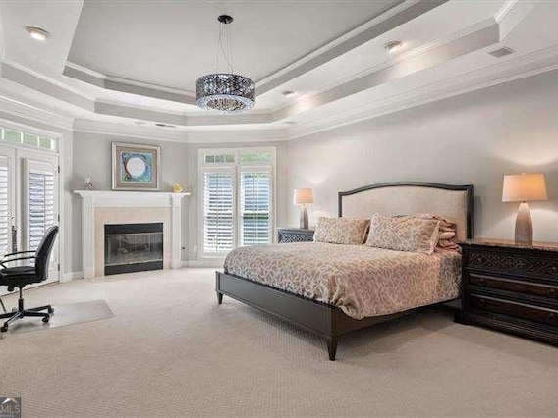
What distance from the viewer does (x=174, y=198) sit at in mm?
7151

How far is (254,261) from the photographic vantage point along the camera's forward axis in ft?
13.2

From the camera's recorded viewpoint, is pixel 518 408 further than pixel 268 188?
No

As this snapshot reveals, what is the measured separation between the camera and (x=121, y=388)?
8.20ft

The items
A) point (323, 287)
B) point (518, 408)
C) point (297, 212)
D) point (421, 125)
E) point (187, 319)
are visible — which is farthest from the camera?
point (297, 212)

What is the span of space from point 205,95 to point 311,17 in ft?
4.38

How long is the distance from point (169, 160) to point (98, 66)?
2560 mm

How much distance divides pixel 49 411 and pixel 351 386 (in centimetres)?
196

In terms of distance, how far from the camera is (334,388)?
251 centimetres

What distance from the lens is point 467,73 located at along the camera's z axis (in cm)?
420

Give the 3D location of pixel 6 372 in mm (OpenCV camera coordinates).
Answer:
(-2087, 1252, 2717)

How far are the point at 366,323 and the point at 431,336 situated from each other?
2.63ft

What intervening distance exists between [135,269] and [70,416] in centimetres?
488

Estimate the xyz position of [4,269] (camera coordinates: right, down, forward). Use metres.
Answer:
(-3.02, 0.66, 3.90)

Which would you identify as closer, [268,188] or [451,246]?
[451,246]

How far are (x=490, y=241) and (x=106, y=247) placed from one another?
19.8 feet

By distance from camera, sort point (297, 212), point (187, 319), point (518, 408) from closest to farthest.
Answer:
point (518, 408), point (187, 319), point (297, 212)

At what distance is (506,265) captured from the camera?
3.48 meters

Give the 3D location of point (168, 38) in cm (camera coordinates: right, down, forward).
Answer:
(-126, -194, 407)

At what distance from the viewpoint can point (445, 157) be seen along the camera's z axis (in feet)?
15.1

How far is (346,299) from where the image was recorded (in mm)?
2963

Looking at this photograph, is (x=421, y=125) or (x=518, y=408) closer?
(x=518, y=408)

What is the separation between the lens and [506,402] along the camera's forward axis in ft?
7.59
